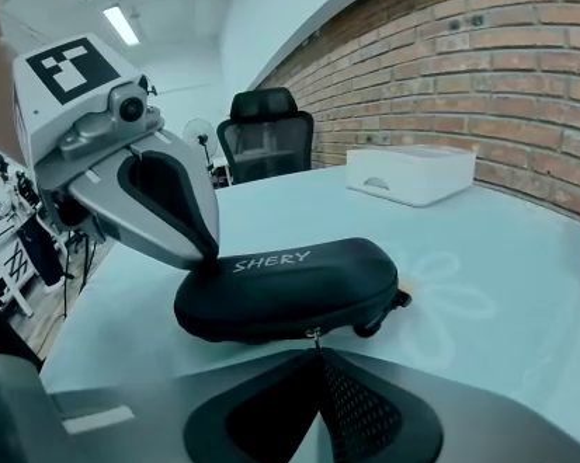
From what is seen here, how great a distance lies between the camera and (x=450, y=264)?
18.1cm

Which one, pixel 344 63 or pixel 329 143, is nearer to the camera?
pixel 344 63

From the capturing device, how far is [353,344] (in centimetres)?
12.9

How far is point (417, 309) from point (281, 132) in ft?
3.718

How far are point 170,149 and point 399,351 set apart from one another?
0.225 meters

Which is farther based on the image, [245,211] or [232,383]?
[245,211]

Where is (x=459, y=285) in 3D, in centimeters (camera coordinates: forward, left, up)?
(15.3, -15.3, -4.8)

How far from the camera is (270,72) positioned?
1596mm

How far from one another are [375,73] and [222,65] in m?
3.894

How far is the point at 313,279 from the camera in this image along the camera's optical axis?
0.401 feet

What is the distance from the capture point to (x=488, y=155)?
15.52 inches

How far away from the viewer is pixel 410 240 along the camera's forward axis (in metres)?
0.236

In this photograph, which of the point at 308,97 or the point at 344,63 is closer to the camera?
the point at 344,63

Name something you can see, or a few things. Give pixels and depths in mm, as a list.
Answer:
- case (288, 286): 121 mm

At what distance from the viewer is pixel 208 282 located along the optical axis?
13.1 centimetres

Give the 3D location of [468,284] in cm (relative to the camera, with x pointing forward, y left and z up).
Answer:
(15.1, -16.3, -4.7)

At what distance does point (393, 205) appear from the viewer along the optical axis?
346mm

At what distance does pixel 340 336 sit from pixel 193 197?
14.3cm
